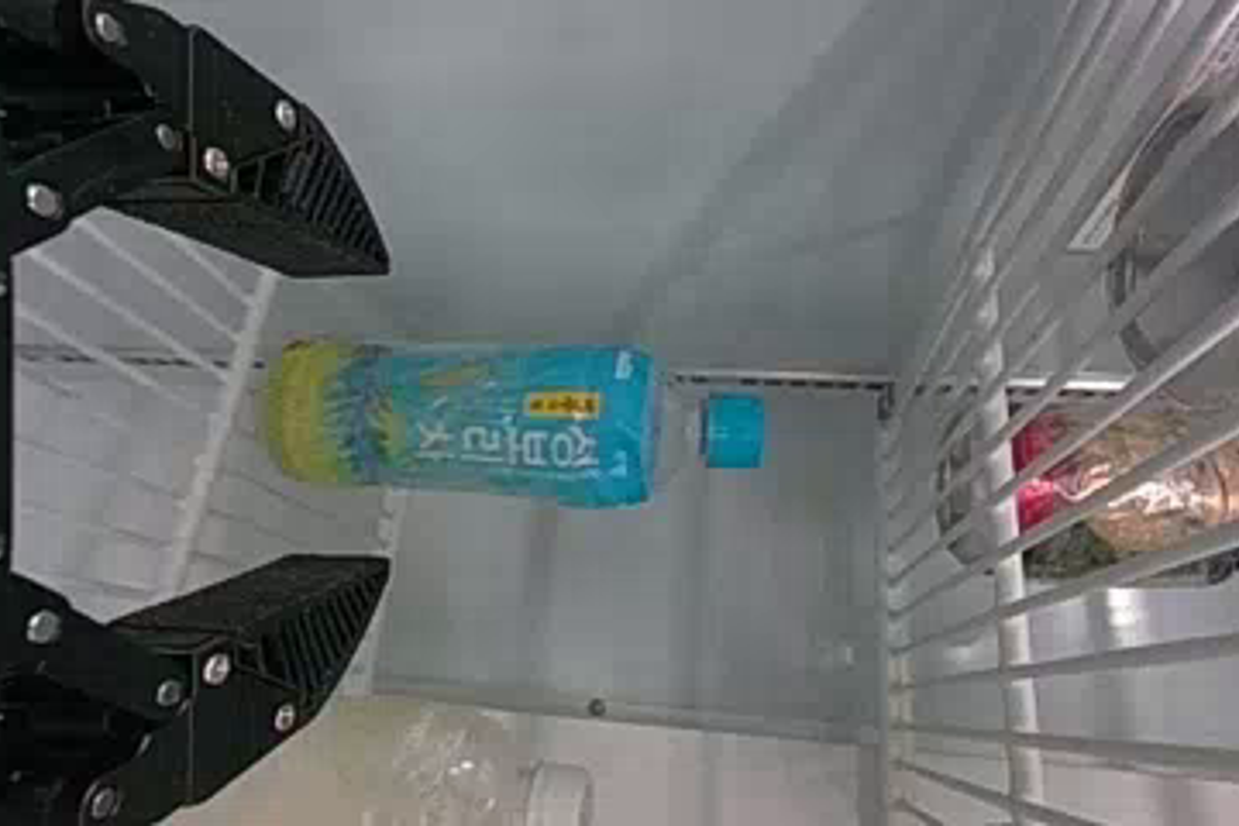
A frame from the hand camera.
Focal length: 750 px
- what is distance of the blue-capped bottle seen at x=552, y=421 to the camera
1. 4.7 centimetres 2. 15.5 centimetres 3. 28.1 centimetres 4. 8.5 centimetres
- 3
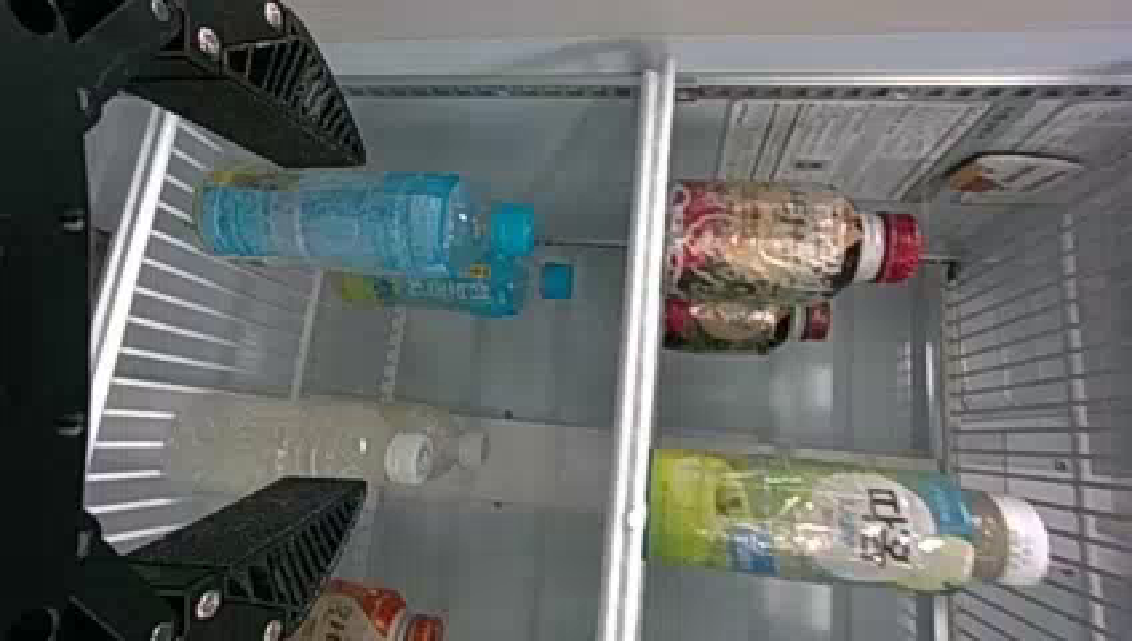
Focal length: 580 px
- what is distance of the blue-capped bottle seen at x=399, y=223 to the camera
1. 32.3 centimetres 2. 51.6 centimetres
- 1
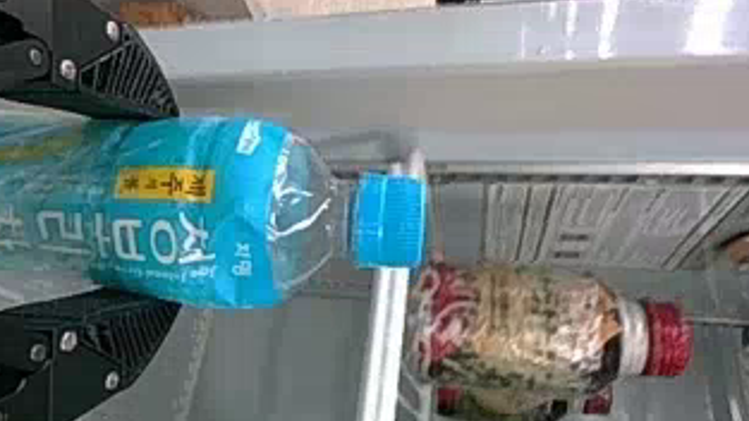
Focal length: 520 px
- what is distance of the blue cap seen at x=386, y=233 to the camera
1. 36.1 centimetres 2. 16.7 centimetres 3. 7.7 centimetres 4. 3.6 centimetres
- 2
